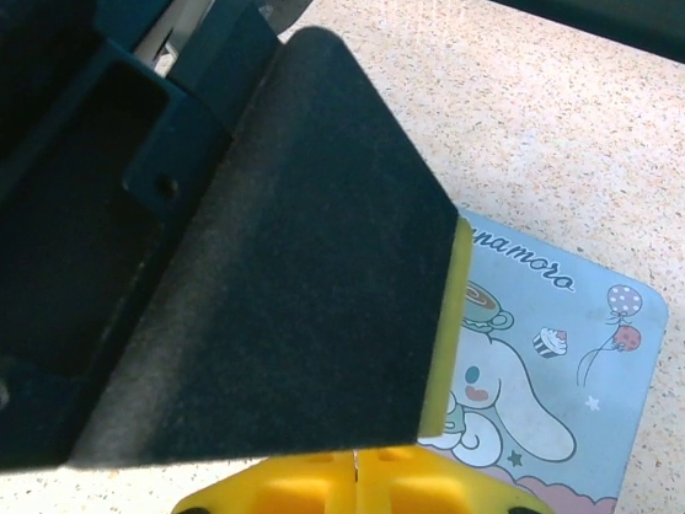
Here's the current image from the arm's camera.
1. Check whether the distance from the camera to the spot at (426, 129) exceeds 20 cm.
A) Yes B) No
A
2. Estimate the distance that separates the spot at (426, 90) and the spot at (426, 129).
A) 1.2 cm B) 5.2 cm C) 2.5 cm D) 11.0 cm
B
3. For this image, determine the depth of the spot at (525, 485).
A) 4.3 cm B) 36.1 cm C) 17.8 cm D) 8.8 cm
C
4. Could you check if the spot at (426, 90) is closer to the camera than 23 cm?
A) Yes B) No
B
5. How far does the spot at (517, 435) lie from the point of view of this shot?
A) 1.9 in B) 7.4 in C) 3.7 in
B
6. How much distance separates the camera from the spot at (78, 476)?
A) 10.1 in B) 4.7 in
A
